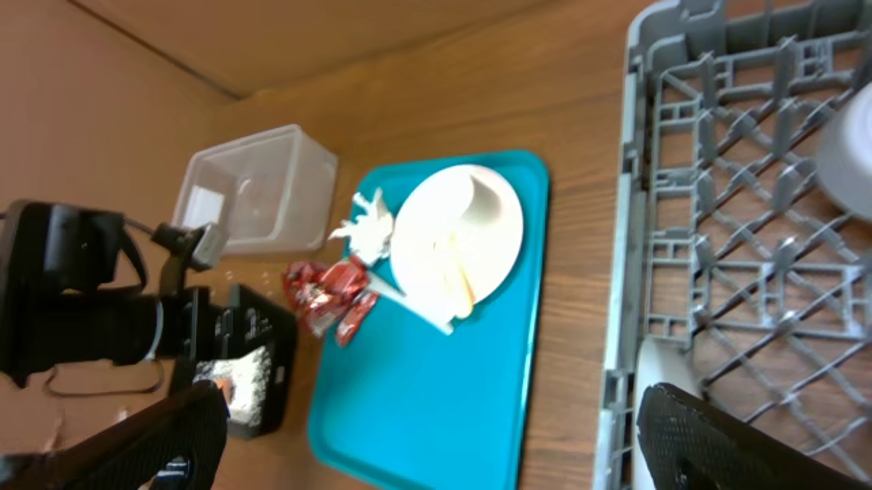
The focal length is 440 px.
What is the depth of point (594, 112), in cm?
50.8
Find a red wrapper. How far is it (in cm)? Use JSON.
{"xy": [329, 294], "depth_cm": 61.1}
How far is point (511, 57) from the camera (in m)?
0.60
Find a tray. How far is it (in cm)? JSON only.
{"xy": [418, 413], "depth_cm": 52.3}
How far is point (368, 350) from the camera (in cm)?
59.3
